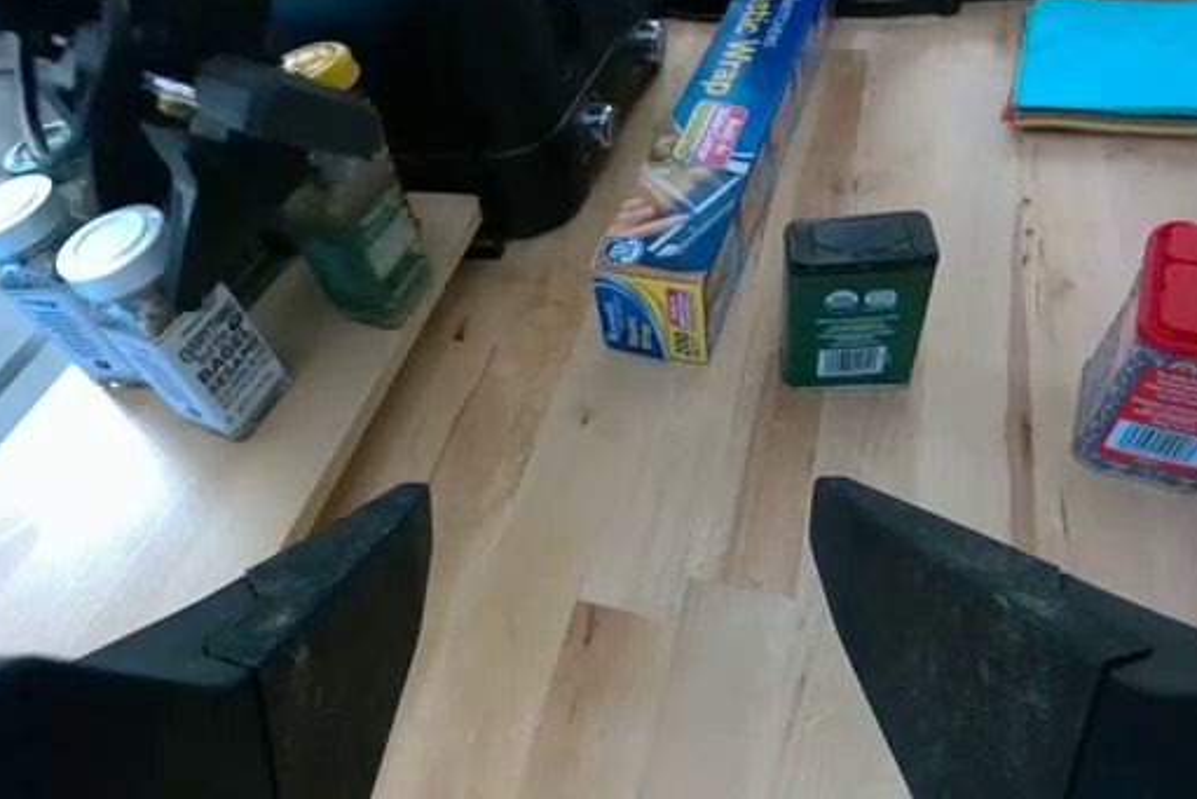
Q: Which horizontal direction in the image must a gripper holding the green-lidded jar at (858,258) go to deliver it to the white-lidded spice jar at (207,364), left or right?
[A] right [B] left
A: B
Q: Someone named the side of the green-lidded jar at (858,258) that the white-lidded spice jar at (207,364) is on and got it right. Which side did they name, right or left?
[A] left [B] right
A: A
